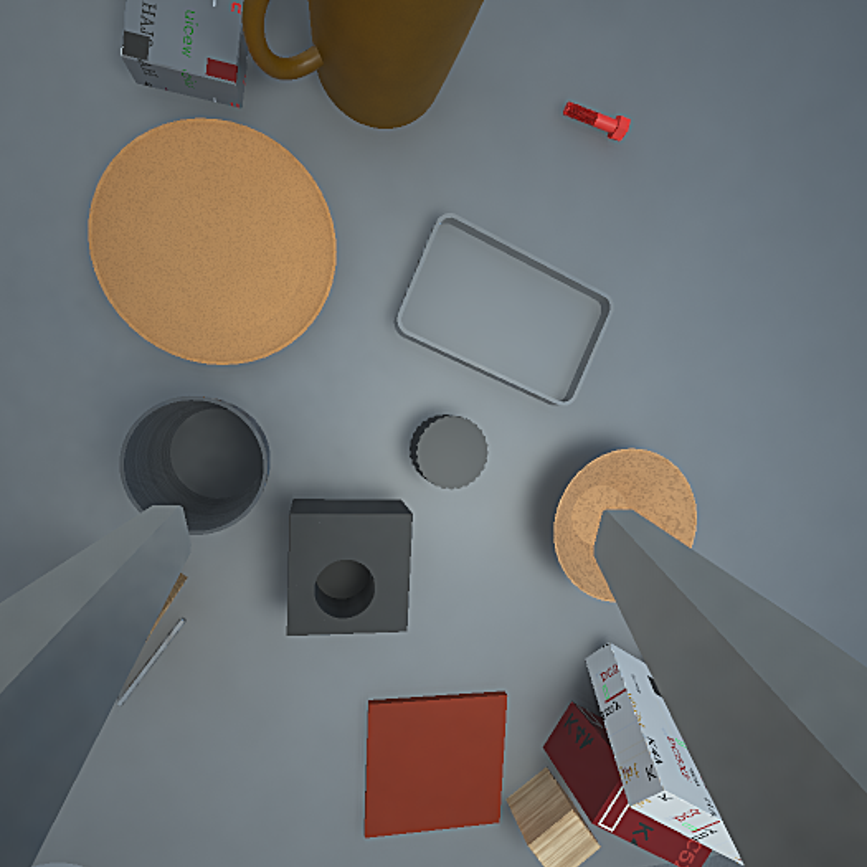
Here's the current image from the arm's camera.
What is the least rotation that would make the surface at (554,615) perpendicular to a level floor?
About 90 degrees
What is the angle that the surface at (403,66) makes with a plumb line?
About 2 degrees
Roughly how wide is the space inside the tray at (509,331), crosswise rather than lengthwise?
About 7.7 centimetres
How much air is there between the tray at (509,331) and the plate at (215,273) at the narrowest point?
About 4.5 centimetres
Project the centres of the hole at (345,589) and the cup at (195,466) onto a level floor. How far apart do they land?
About 11.2 centimetres
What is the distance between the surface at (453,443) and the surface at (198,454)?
About 16.3 centimetres
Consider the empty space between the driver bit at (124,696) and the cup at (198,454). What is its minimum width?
About 7.9 centimetres
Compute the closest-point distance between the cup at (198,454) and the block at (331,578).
About 2.0 centimetres
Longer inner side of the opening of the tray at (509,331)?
About 13.1 centimetres
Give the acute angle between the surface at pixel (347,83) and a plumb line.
About 4 degrees
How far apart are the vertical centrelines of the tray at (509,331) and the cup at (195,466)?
About 21.1 centimetres
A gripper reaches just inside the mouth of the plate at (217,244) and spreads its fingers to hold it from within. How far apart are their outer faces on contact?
About 13.8 centimetres
